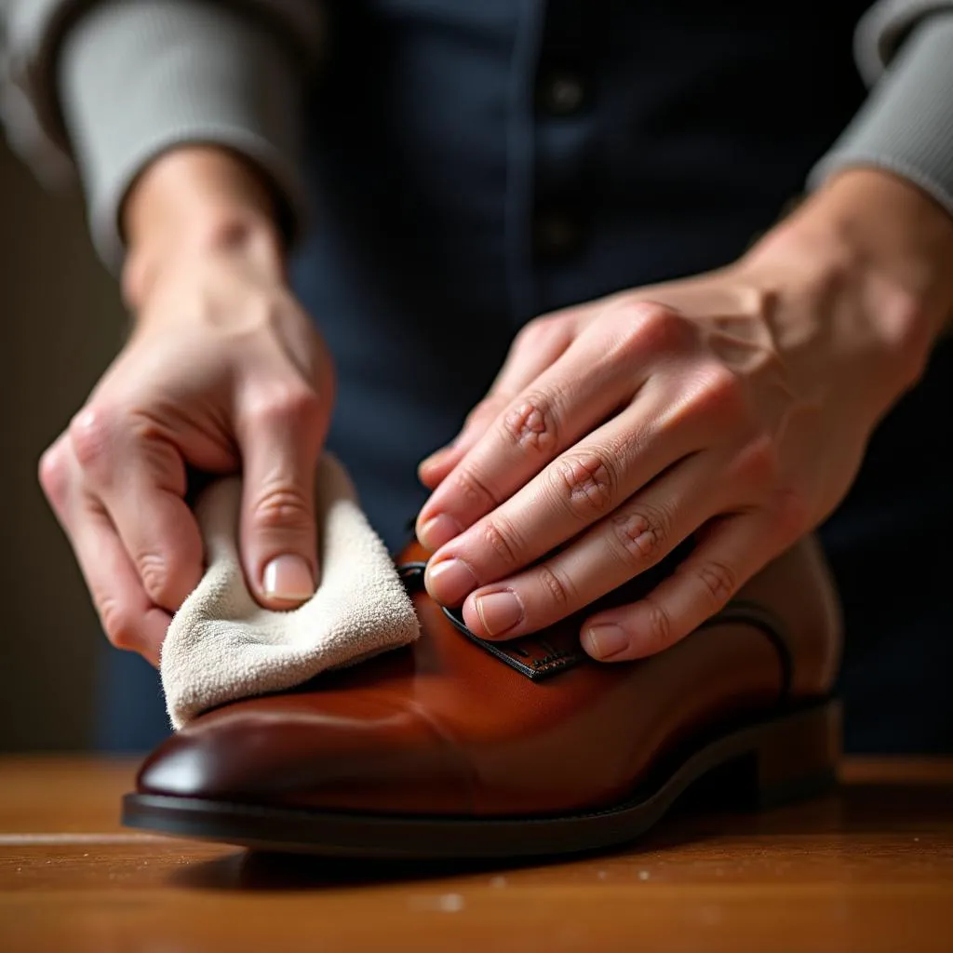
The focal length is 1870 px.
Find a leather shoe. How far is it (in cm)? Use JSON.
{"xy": [517, 731], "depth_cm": 67.2}
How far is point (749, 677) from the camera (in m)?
0.790
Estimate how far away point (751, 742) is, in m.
0.790
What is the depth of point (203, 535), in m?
0.746
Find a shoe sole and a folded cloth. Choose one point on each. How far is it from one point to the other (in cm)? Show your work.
Shoe sole: pixel (402, 837), depth: about 62.4 cm
Folded cloth: pixel (291, 638), depth: about 69.6 cm
Difference in the image plane: about 7.4 cm
Depth difference = 69.6 - 62.4 = 7.2 cm
Distance = sqrt(difference in the image plane^2 + depth difference^2) = sqrt(7.4^2 + 7.2^2) = 10.3 cm
